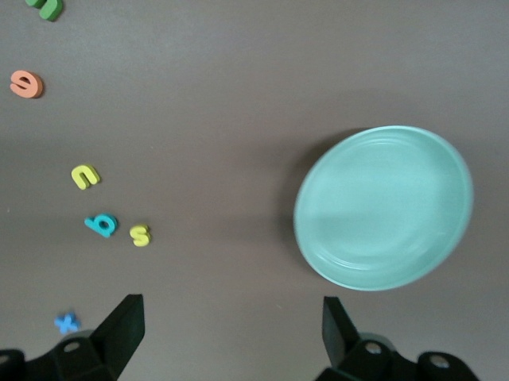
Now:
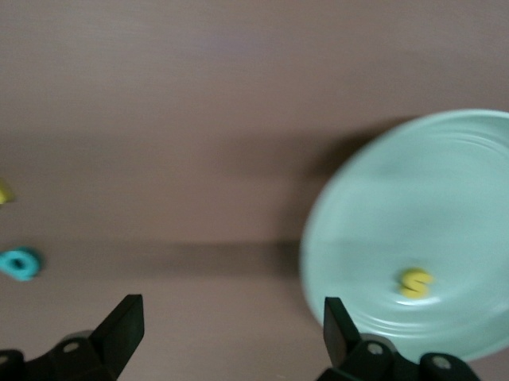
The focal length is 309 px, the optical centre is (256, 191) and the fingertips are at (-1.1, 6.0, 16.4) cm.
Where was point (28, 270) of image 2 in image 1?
[111, 230]
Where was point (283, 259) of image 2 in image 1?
[284, 224]
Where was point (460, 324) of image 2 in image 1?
[397, 263]
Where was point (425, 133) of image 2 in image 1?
[365, 139]
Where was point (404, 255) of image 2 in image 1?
[358, 221]
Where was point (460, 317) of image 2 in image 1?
[396, 259]
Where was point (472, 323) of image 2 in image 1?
[404, 262]
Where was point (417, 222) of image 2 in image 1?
[365, 198]
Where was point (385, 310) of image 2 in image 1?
[349, 257]
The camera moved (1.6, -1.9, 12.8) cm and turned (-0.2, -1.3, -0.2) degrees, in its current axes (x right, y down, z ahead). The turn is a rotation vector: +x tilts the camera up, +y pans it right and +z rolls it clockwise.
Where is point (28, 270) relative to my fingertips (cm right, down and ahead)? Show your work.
Match in image 1: (111, 230)
Lens distortion: small
Without the rotation = (111, 230) rotated by (0.2, 1.3, 0.2) degrees = (119, 228)
Parallax in x = 119 - 28 = 91 px
Pixels from centre = 119 - 256 = -137 px
Depth = (focal length * move right - pixels from centre * move ahead) / parallax = (309 * 1.6 - (-137) * 12.8) / 91 = (494.4 - (-1753.6)) / 91 = 2248 / 91 = 24.7 cm
Right of the camera ≈ -18.5 cm
Down from the camera ≈ 6.4 cm
Offset = (right, down, depth) - fingertips = (-18.5, 6.4, 24.7) - (-1.1, 6.0, 16.4) = (-17.4, 0.4, 8.3) cm
Between the fingers? no
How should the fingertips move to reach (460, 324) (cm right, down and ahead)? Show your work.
Match in image 1: (397, 263)
Lens distortion: small
Without the rotation = (397, 263) rotated by (0.2, 1.3, 0.2) degrees = (405, 263)
Parallax in y = 263 - 324 = -61 px
Pixels from centre = 263 - 191 = 72 px
Depth = (focal length * move down - pixels from centre * move ahead) / parallax = (309 * (-1.9) - 72 * 12.8) / (-61) = (-587.1 - 921.6) / (-61) = -1508.7 / (-61) = 24.7 cm
Right of the camera ≈ 16.5 cm
Down from the camera ≈ 10.8 cm
Offset = (right, down, depth) - fingertips = (16.5, 10.8, 24.7) - (-1.1, 6.0, 16.4) = (17.6, 4.8, 8.3) cm
Between the fingers? no
